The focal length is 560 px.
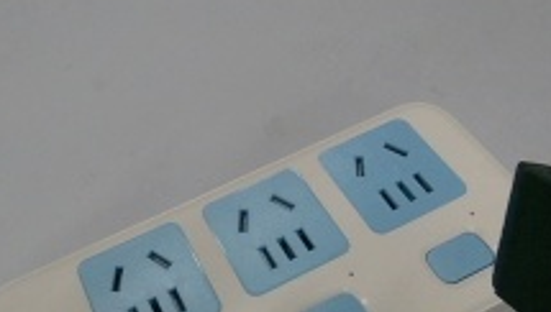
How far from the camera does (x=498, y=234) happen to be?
17.3 cm

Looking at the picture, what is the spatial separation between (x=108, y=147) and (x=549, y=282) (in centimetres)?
17.2

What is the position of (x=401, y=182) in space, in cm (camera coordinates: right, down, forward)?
(3.8, 0.9, 18.2)

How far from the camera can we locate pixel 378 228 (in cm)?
17.2

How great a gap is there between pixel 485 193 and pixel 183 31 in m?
0.149

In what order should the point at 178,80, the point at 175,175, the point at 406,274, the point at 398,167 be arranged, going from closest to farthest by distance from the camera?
1. the point at 406,274
2. the point at 398,167
3. the point at 175,175
4. the point at 178,80

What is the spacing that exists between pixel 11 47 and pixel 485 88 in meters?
0.212

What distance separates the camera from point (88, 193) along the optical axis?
20.9 centimetres

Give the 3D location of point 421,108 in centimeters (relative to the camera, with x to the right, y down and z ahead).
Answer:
(4.9, -1.6, 20.1)

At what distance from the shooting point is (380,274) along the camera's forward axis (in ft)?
0.538

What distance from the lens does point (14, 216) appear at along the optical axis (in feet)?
0.663

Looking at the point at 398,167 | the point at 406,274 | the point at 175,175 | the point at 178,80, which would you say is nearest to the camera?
the point at 406,274

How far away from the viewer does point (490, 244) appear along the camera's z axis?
0.171 m

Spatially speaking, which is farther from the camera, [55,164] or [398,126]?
[55,164]

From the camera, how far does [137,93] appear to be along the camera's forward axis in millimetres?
238

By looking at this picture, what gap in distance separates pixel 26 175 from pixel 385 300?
144mm

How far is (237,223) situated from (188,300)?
28 millimetres

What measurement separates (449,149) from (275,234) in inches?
2.53

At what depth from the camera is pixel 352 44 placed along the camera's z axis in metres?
0.254

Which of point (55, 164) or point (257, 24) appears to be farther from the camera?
point (257, 24)

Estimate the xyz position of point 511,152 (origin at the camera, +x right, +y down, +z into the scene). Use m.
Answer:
(0.086, -0.001, 0.222)

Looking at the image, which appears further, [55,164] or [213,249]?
[55,164]

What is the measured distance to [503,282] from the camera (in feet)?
0.328
